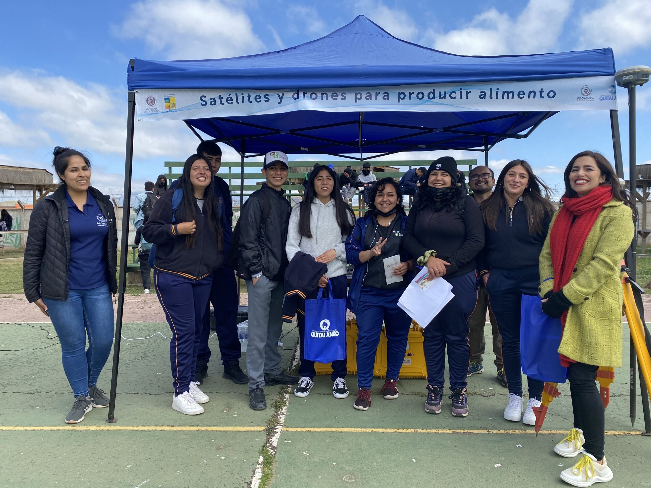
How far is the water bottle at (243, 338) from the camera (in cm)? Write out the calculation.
Endpoints: (243, 321), (243, 352)
Real size ≈ 34.1 cm
Size in pixels = 352 − 321 = 31 px
Focal length ≈ 420 px
Distance from the camera = focal length × real size ÷ size in pixels = 420 × 34.1 ÷ 31 = 462.0 cm
